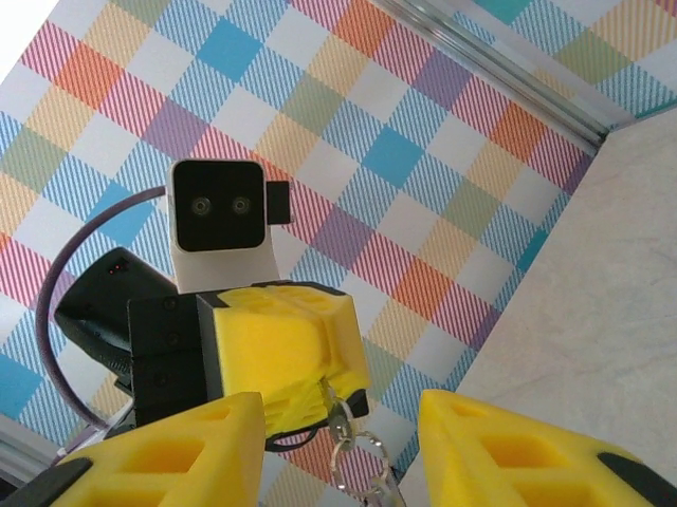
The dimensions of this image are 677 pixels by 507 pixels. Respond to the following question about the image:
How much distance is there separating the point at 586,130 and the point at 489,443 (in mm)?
870

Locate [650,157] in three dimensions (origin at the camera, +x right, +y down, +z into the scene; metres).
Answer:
(0.443, -0.136, 0.576)

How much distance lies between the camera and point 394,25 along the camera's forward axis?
2.500 ft

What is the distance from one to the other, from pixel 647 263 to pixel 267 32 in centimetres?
68.8

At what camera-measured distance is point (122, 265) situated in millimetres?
241

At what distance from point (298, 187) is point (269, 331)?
25.20 inches

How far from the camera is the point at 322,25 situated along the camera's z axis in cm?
75.1

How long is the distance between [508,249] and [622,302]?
1.028ft

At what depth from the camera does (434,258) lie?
765 mm

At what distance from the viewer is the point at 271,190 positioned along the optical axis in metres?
0.201

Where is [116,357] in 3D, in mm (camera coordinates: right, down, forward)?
(-128, 61, 243)

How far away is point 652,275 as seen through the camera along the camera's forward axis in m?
0.455

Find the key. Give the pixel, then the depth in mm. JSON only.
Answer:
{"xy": [344, 434], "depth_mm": 122}

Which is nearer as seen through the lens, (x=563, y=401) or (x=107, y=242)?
(x=563, y=401)

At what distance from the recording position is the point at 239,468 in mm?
74

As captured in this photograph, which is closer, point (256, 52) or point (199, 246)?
point (199, 246)

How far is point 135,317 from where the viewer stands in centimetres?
16.7

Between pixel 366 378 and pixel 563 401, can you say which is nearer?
pixel 366 378
